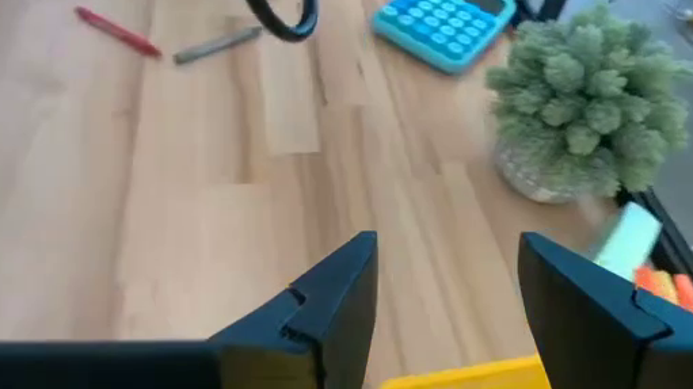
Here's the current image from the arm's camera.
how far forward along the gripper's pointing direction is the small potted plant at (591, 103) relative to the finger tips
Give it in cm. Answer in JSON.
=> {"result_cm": 19}
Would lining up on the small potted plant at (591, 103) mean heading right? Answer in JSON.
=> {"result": true}
